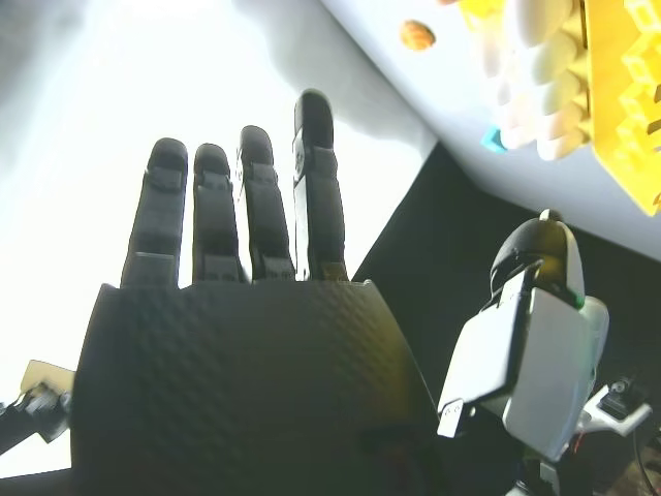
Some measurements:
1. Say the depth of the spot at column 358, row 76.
Roughly 48.7 centimetres.
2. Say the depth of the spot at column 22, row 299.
Roughly 34.9 centimetres.
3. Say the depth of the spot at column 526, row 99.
Roughly 26.6 centimetres.
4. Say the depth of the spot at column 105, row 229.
Roughly 36.9 centimetres.
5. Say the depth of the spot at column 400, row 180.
Roughly 64.1 centimetres.
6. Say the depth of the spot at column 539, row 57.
Roughly 21.8 centimetres.
